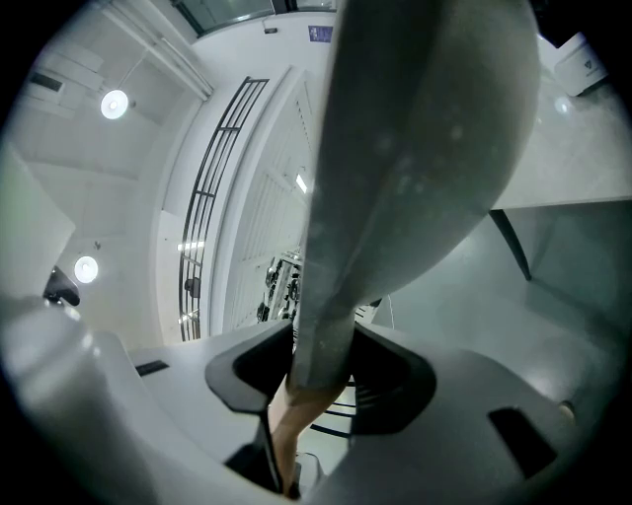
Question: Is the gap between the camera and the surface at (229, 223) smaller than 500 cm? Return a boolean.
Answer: True

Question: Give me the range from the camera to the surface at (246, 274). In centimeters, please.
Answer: Estimated at 295.6 cm.

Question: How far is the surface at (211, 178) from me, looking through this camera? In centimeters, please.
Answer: I'd estimate 212.3 cm.

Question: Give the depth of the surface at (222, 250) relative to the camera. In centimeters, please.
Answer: 227.6 cm, roughly.

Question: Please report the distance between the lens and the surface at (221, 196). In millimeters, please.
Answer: Somewhere near 2090 mm.

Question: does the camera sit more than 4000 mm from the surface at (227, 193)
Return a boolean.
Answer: False

